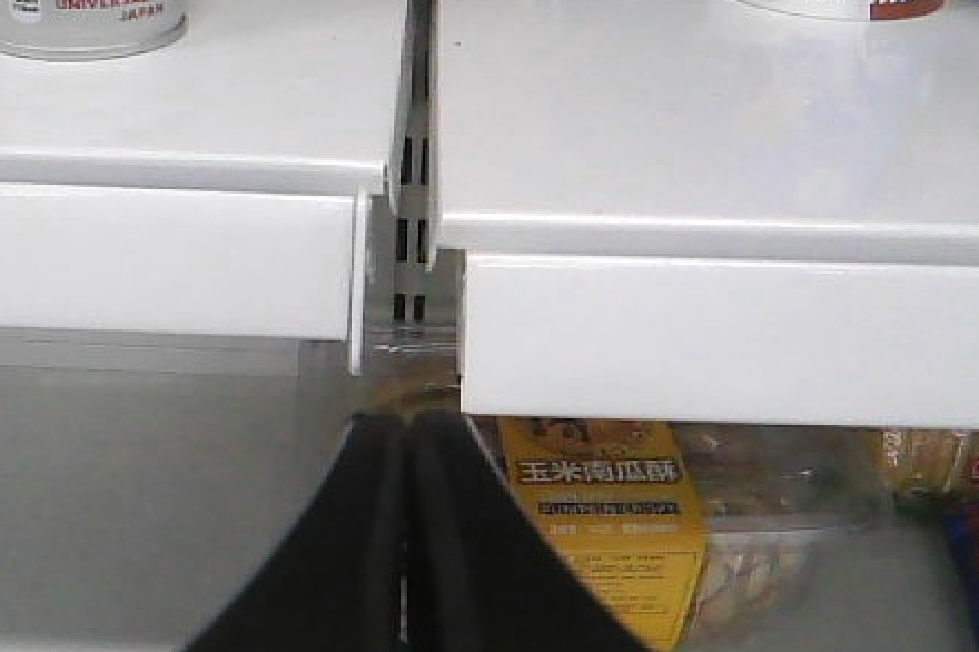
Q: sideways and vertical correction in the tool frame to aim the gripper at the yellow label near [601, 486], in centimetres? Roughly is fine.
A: right 8 cm and down 18 cm
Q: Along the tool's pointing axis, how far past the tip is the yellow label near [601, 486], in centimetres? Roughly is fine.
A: 27 cm
